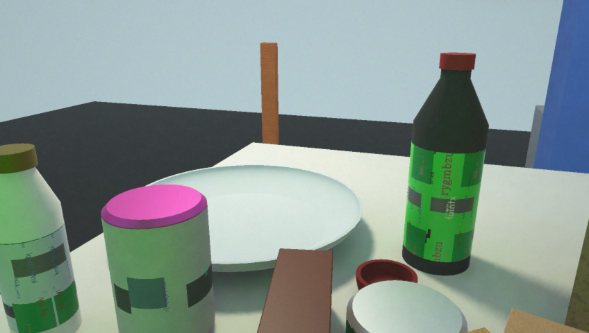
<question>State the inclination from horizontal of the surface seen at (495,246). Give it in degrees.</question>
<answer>Approximately 0 degrees</answer>
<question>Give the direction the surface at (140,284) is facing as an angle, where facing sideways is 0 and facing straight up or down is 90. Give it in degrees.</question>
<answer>Approximately 0 degrees</answer>
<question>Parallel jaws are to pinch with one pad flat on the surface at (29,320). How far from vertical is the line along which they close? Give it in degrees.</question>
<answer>Approximately 90 degrees</answer>
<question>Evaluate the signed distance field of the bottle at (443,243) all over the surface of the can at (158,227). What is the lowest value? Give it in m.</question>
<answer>Approximately 0.20m</answer>
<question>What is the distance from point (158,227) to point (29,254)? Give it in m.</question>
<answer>Approximately 0.10m</answer>
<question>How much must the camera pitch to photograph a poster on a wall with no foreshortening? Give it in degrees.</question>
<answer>Approximately 18 degrees</answer>
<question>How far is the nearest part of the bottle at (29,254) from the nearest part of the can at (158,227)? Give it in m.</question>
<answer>Approximately 0.03m</answer>
